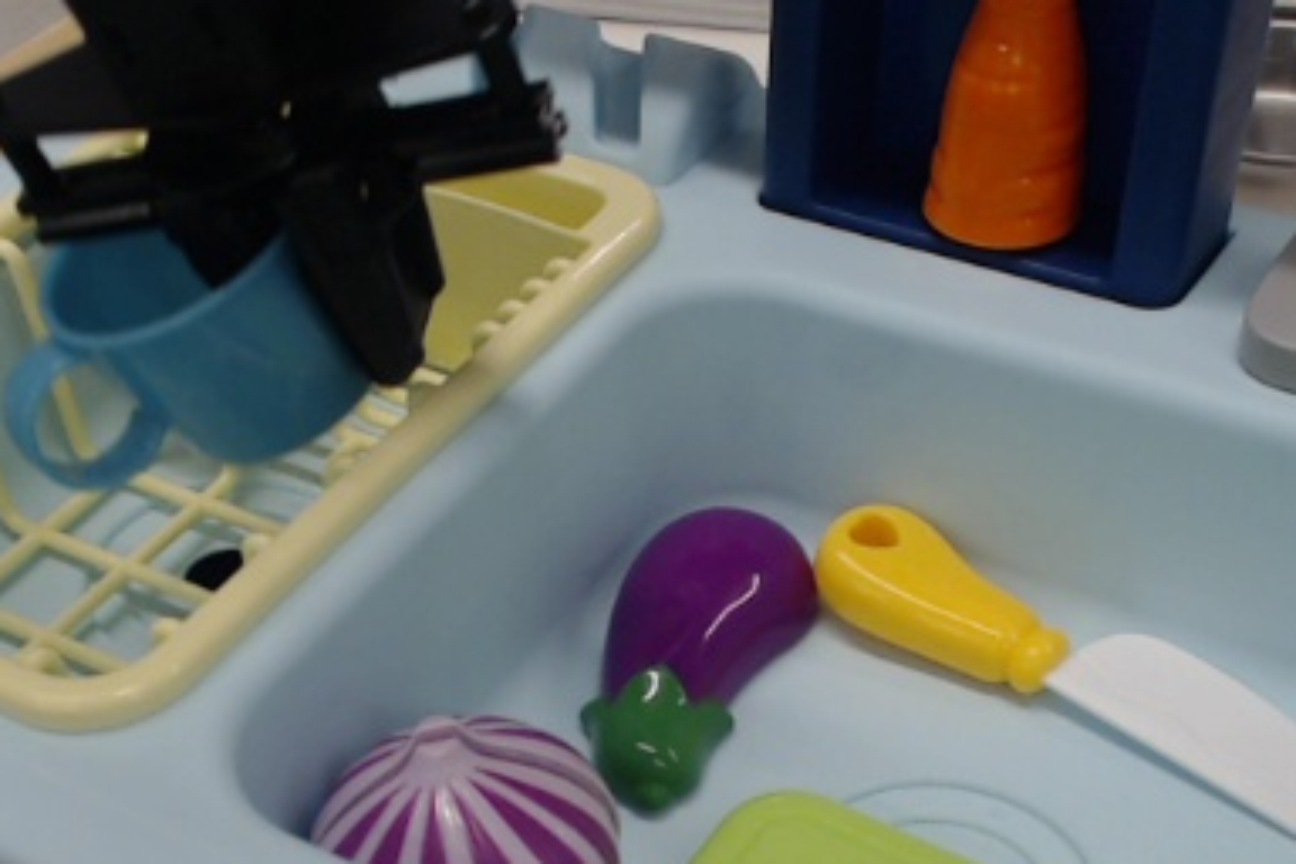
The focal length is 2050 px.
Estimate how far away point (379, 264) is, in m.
0.359
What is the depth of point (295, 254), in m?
0.377
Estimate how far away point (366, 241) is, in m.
0.354
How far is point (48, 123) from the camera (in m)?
0.349
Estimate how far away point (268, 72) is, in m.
0.331
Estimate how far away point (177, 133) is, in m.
0.355
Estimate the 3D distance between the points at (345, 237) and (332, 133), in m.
0.018
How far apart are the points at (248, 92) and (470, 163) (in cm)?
3.9
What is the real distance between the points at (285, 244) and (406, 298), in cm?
2.7
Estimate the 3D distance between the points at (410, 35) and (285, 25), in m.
0.022
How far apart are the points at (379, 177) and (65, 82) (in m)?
0.057
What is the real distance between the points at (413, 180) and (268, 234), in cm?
3.2
